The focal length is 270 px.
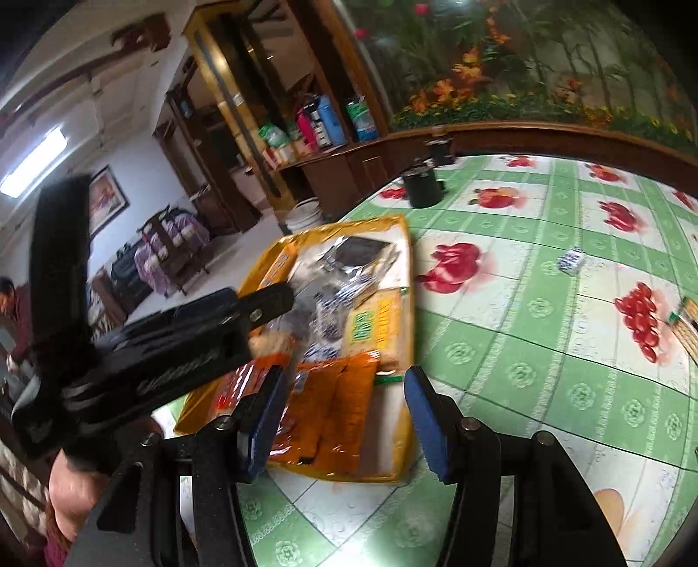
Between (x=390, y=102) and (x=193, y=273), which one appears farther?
(x=193, y=273)

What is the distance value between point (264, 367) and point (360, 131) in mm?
1553

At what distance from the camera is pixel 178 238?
8.607ft

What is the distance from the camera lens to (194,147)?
2.792 m

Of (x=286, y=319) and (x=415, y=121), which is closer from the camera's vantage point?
(x=286, y=319)

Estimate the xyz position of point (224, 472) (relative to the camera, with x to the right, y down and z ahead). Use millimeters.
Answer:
(-31, 44, 54)

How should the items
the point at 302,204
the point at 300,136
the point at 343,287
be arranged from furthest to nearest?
the point at 302,204, the point at 300,136, the point at 343,287

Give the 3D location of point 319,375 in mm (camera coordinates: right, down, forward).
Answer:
(-17, 52, 180)

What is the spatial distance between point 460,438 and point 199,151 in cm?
402.8

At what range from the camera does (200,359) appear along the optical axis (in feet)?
0.284

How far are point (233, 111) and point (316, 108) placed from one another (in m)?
0.833

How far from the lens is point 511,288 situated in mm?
215

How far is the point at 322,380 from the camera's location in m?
0.176

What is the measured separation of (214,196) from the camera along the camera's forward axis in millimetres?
3394

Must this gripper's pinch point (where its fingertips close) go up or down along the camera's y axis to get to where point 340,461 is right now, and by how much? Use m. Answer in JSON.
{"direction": "down", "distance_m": 0.052}

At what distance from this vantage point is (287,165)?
5.690ft

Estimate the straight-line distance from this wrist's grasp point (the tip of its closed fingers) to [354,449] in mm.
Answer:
47

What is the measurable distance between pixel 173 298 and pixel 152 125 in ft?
11.270

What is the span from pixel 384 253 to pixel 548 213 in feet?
0.790

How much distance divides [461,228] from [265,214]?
3.925 m

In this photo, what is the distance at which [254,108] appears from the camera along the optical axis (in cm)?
162.6

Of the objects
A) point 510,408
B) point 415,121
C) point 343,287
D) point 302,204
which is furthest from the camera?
point 302,204

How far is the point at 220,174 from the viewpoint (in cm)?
321.1

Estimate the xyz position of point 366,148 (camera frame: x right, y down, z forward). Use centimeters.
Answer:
(12.1, -85.7, 132.9)

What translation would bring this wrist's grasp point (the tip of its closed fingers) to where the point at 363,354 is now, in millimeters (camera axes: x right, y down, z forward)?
(12, 3, 62)

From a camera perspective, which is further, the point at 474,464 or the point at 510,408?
the point at 510,408

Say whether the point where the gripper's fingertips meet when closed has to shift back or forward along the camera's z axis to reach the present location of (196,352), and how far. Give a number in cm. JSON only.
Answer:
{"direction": "back", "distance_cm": 4.4}
